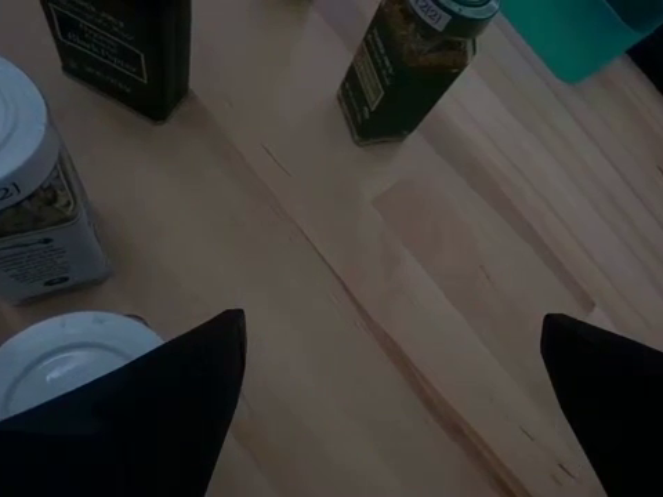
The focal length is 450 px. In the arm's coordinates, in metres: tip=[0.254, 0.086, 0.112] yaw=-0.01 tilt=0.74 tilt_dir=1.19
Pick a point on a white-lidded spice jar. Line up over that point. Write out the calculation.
White-lidded spice jar: pixel (4, 229)
Where the gripper would land: (298, 363)
Gap right in the picture ≈ -0.104 m
Gap up in the picture ≈ 0.029 m
Picture right, in the arm's axes = (cos(yaw), sin(yaw)) = (cos(-0.01), sin(-0.01)) = (1.000, -0.010)
Picture up, in the arm's axes = (-sin(yaw), cos(yaw)) = (0.010, 1.000)
Move = gap right × picture right + gap up × picture up = -0.104 × (1.000, -0.010) + 0.029 × (0.010, 1.000) = (-0.104, 0.030) m
New position = tip + move = (0.254, 0.086) + (-0.104, 0.030) = (0.150, 0.116) m
Distance to move = √((-0.104)² + 0.030²) = 0.108 m
Lined up before the move (within 0.02 m)? 0.108 ≥ 0.02, so no
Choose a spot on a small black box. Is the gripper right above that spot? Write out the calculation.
Small black box: pixel (122, 36)
Where the gripper would land: (298, 363)
Gap right in the picture ≈ -0.094 m
Gap up in the picture ≈ 0.131 m
Picture right, in the arm's axes = (cos(yaw), sin(yaw)) = (cos(-0.01), sin(-0.01)) = (1.000, -0.010)
Picture up, in the arm's axes = (-sin(yaw), cos(yaw)) = (0.010, 1.000)
Move = gap right × picture right + gap up × picture up = -0.094 × (1.000, -0.010) + 0.131 × (0.010, 1.000) = (-0.093, 0.132) m
New position = tip + move = (0.254, 0.086) + (-0.093, 0.132) = (0.161, 0.218) m
Distance to move = √((-0.093)² + 0.132²) = 0.161 m
Lined up (within 0.02 m)? 0.161 ≥ 0.02, so no
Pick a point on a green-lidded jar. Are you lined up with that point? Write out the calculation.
Green-lidded jar: pixel (416, 50)
Where the gripper would land: (298, 363)
Gap right in the picture ≈ 0.036 m
Gap up in the picture ≈ 0.141 m
Picture right, in the arm's axes = (cos(yaw), sin(yaw)) = (cos(-0.01), sin(-0.01)) = (1.000, -0.010)
Picture up, in the arm's axes = (-sin(yaw), cos(yaw)) = (0.010, 1.000)
Move = gap right × picture right + gap up × picture up = 0.036 × (1.000, -0.010) + 0.141 × (0.010, 1.000) = (0.037, 0.141) m
New position = tip + move = (0.254, 0.086) + (0.037, 0.141) = (0.291, 0.227) m
Distance to move = √(0.037² + 0.141²) = 0.146 m
Lined up (within 0.02 m)? 0.146 ≥ 0.02, so no
